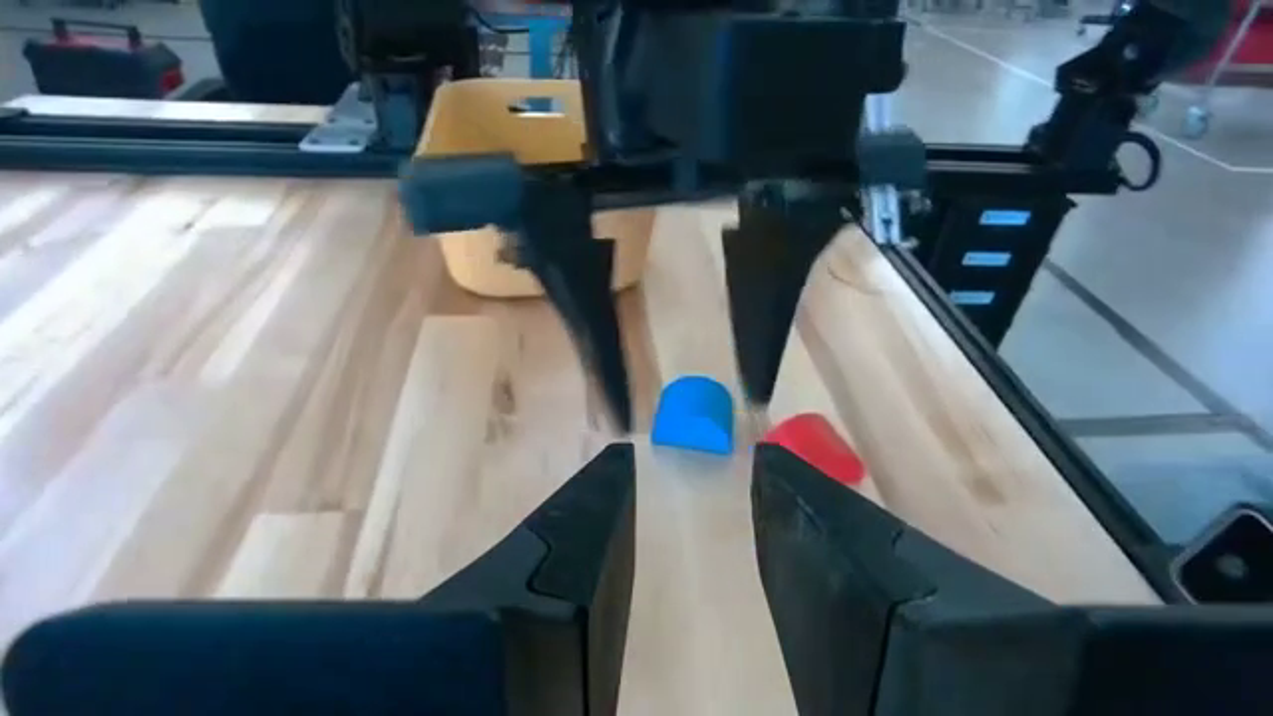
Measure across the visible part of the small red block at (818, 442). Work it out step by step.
Actual size: about 3.9 cm
Edge pixels: (783, 423), (863, 466)
Size in the image = sqrt((863 - 783)^2 + (466 - 423)^2) = 91 px
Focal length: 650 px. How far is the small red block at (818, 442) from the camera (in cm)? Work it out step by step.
Distance = focal length * actual size / size in the image = 650 * 3.9 / 91 = 27.9 cm
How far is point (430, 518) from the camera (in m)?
0.260
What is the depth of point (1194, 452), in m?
1.543
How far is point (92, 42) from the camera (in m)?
2.525
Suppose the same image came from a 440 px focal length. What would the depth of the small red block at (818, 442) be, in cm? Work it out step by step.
Distance = focal length * actual size / size in the image = 440 * 3.9 / 91 = 18.9 cm
